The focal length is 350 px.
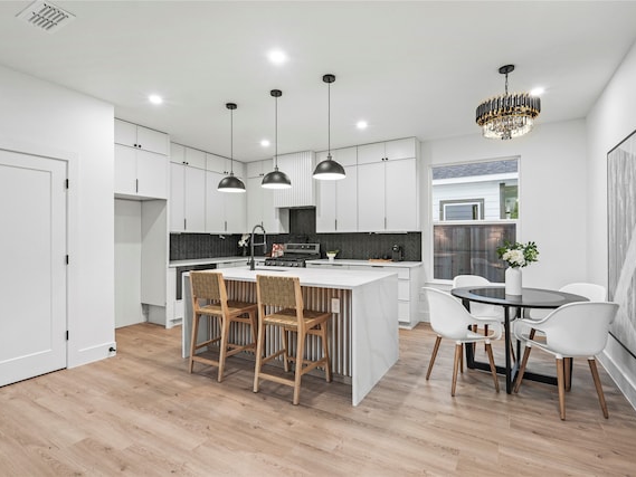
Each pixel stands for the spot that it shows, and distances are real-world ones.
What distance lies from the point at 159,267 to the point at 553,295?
479cm

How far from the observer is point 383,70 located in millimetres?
3083

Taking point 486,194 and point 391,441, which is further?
point 486,194

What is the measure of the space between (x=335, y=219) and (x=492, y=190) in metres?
2.36

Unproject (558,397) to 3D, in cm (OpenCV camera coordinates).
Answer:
(186, 123, 269)

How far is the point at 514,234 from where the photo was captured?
4761 mm

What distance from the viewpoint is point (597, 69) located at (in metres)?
3.06

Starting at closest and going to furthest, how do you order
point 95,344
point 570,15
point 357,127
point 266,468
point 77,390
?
1. point 266,468
2. point 570,15
3. point 77,390
4. point 95,344
5. point 357,127

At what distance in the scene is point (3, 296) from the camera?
117 inches

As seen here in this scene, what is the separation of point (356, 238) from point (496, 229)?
85.2 inches

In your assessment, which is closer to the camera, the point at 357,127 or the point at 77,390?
the point at 77,390

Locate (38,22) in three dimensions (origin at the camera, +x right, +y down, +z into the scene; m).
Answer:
(-1.93, -1.49, 2.39)

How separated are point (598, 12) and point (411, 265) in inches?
130

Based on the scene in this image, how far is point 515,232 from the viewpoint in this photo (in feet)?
15.6

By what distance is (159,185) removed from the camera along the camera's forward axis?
485 centimetres

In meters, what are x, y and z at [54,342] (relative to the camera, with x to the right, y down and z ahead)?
(-2.50, 0.99, 3.29)

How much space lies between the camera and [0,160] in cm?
295

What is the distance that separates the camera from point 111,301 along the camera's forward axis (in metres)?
3.78

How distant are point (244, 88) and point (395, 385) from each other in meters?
3.11

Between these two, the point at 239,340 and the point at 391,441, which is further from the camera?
the point at 239,340

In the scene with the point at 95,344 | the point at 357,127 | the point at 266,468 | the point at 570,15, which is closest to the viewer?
the point at 266,468

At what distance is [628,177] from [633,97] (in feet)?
2.03

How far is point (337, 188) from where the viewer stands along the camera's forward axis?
18.9 ft
